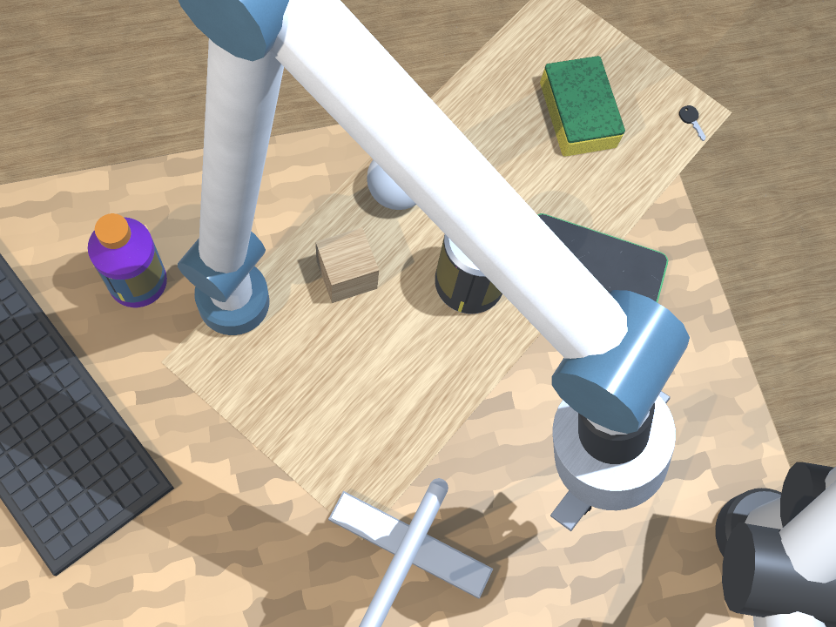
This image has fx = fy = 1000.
[request] Can you tell how far the sponge seen at (582, 105) is from the camera? Answer in a sentence.
[reply] The camera's distance to the sponge seen at (582, 105) comes out to 43.2 inches.
[request] Could you figure out which of the cube seen at (347, 265) and pixel (658, 340) is farther away? Answer in a sentence.
[reply] Of the cube seen at (347, 265) and pixel (658, 340), the more distant from the viewpoint is the cube seen at (347, 265).
[request] Say the depth of the bottle seen at (127, 260). Answer in a sentence.
[reply] In camera coordinates, the bottle seen at (127, 260) has a depth of 36.6 inches.
[request] How far does the key seen at (691, 118) lie from the point of view of this shot? Answer in a sentence.
[reply] The z-distance from the camera to the key seen at (691, 118) is 44.9 inches.
